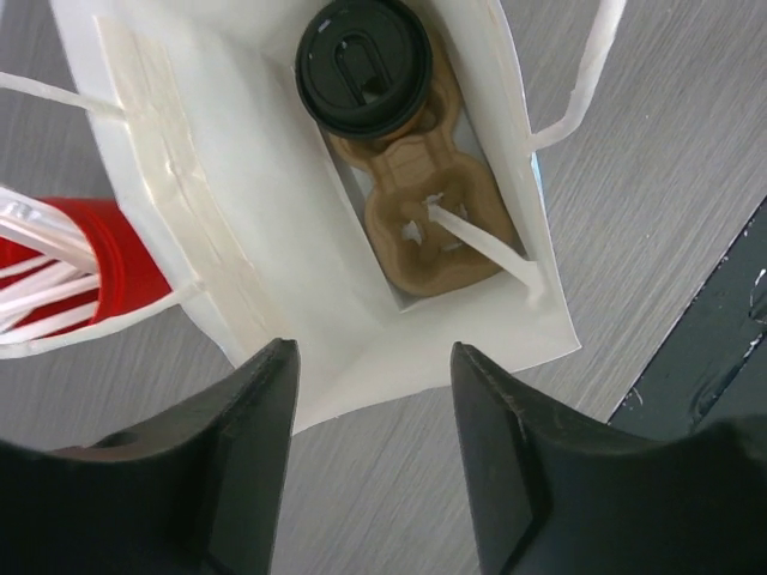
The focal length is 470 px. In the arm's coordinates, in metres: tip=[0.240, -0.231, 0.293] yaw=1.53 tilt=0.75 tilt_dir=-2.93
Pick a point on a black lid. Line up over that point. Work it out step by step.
Black lid: at (363, 59)
Spot straight below the gripper: (445, 266)
Gap right in the picture ~ -0.044 m
Gap up in the picture ~ 0.135 m
Picture right, in the arm's axes = (cos(yaw), sin(yaw)) = (cos(1.53), sin(1.53)) = (0.041, 0.999)
Picture up, in the arm's axes = (-sin(yaw), cos(yaw)) = (-0.999, 0.041)
Move = gap right * picture right + gap up * picture up = -0.044 * (0.041, 0.999) + 0.135 * (-0.999, 0.041) = (-0.137, -0.038) m
Target = tip + move = (0.240, -0.231) + (-0.137, -0.038) = (0.103, -0.269) m
Distance to move = sqrt((-0.137)**2 + (-0.038)**2) = 0.142 m
Lined up to begin with (within 0.02 m)? 0.142 >= 0.02, so no
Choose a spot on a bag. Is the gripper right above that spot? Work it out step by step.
Bag: at (230, 185)
Spot straight below the gripper: (445, 266)
Gap right in the picture ~ -0.095 m
Gap up in the picture ~ 0.056 m
Picture right, in the arm's axes = (cos(yaw), sin(yaw)) = (cos(1.53), sin(1.53)) = (0.041, 0.999)
Picture up, in the arm's axes = (-sin(yaw), cos(yaw)) = (-0.999, 0.041)
Move = gap right * picture right + gap up * picture up = -0.095 * (0.041, 0.999) + 0.056 * (-0.999, 0.041) = (-0.060, -0.093) m
Target = tip + move = (0.240, -0.231) + (-0.060, -0.093) = (0.180, -0.324) m
Distance to move = sqrt((-0.060)**2 + (-0.093)**2) = 0.111 m
Lined up (within 0.02 m)? 0.111 >= 0.02, so no
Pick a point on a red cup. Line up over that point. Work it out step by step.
Red cup: at (134, 284)
Spot straight below the gripper: (445, 266)
Gap right in the picture ~ -0.221 m
Gap up in the picture ~ -0.009 m
Picture right, in the arm's axes = (cos(yaw), sin(yaw)) = (cos(1.53), sin(1.53)) = (0.041, 0.999)
Picture up, in the arm's axes = (-sin(yaw), cos(yaw)) = (-0.999, 0.041)
Move = gap right * picture right + gap up * picture up = -0.221 * (0.041, 0.999) + (-0.009) * (-0.999, 0.041) = (0.000, -0.221) m
Target = tip + move = (0.240, -0.231) + (0.000, -0.221) = (0.240, -0.452) m
Distance to move = sqrt(0.000**2 + (-0.221)**2) = 0.221 m
Lined up to begin with (within 0.02 m)? 0.221 >= 0.02, so no
